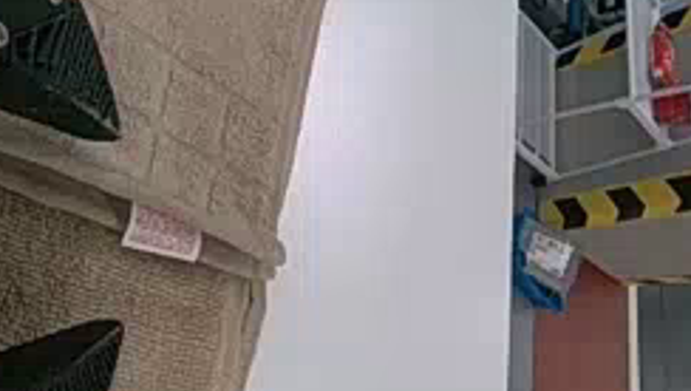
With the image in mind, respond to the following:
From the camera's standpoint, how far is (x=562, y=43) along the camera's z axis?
99.04 inches

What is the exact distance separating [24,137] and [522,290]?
2003mm

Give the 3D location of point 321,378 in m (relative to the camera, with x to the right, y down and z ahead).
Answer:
(-0.012, 0.088, 0.290)

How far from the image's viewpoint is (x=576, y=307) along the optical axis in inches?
93.26

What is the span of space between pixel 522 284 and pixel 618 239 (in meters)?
0.514

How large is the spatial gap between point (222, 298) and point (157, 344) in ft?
0.112

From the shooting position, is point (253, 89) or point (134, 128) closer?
point (134, 128)

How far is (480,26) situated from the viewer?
45.9 centimetres

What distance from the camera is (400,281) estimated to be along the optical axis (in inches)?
13.54

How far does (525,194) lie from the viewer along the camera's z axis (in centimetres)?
218.7

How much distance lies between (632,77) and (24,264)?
1.840 metres

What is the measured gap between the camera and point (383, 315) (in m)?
0.329

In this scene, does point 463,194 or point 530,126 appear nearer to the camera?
point 463,194

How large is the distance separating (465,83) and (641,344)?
279.5 centimetres

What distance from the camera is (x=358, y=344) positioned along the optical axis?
31.2cm

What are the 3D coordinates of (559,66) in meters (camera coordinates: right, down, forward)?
(0.828, -0.497, 2.412)

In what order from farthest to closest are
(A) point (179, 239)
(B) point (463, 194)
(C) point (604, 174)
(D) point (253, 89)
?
(C) point (604, 174), (B) point (463, 194), (D) point (253, 89), (A) point (179, 239)

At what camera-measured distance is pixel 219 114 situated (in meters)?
0.272

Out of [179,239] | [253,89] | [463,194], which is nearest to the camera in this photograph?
[179,239]

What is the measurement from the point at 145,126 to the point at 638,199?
2053mm

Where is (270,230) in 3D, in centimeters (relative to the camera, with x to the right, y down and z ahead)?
(-3.4, 1.6, 27.7)

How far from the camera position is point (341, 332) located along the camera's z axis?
1.003 ft
